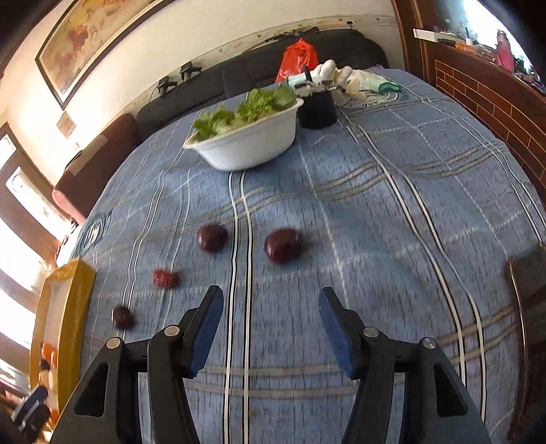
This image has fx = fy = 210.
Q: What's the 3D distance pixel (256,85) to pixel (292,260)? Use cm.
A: 127 cm
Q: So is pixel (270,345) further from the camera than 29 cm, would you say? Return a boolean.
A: false
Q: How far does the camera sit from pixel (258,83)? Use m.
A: 1.02 m
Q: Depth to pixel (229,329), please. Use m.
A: 0.14 m
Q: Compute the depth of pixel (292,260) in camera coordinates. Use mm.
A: 156 mm
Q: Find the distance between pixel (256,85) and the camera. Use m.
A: 1.03 m
